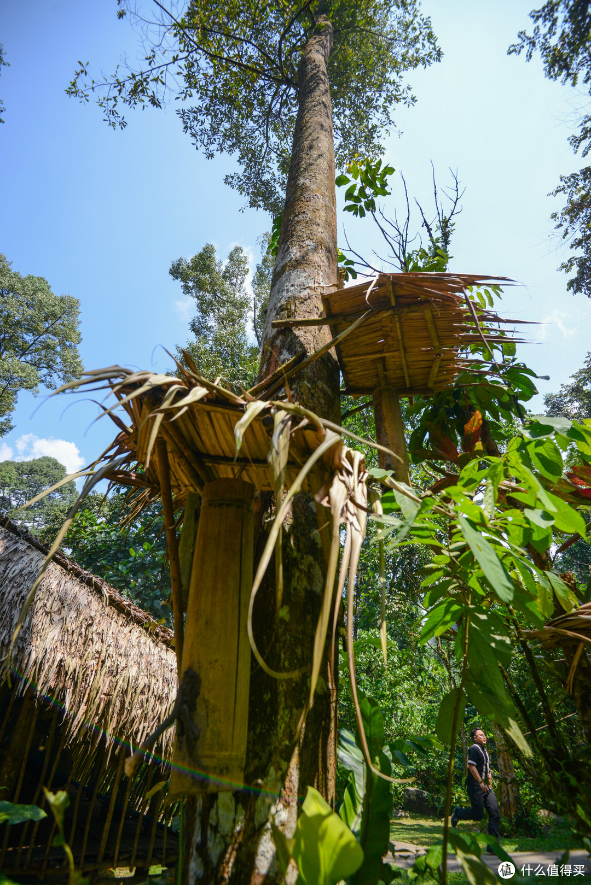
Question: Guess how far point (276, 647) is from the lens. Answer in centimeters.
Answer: 151.6 cm

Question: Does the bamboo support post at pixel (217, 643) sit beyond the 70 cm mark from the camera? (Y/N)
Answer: Y

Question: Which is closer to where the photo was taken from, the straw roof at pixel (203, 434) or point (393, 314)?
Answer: the straw roof at pixel (203, 434)

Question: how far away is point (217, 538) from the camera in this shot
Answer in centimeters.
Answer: 146.1 cm

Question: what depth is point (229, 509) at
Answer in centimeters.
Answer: 150.5 cm

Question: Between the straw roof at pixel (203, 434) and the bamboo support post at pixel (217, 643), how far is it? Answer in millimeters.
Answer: 558 mm

